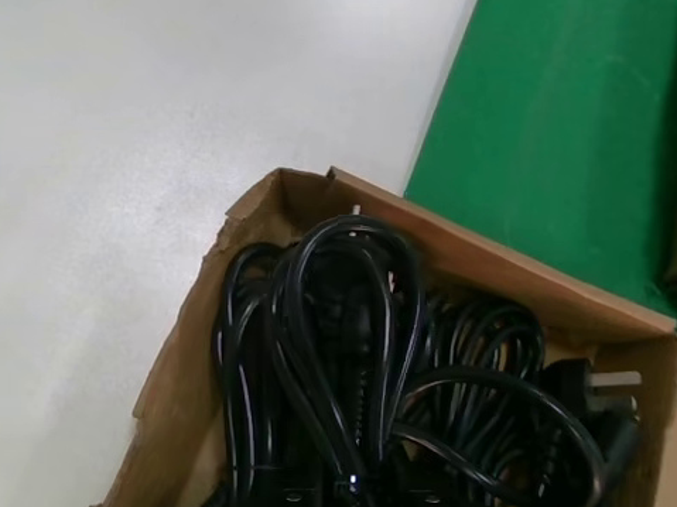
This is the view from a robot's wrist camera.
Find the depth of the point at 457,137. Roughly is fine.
13 in or so.
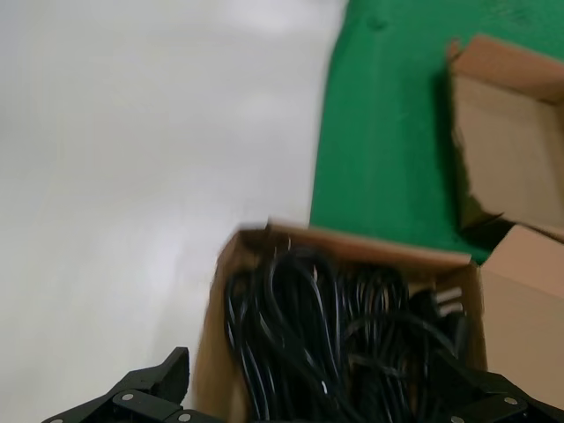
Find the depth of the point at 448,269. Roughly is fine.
12 in or so.
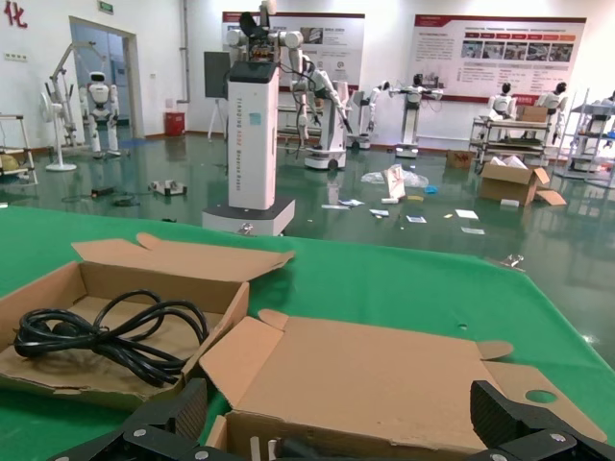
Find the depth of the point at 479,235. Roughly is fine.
131 in or so.
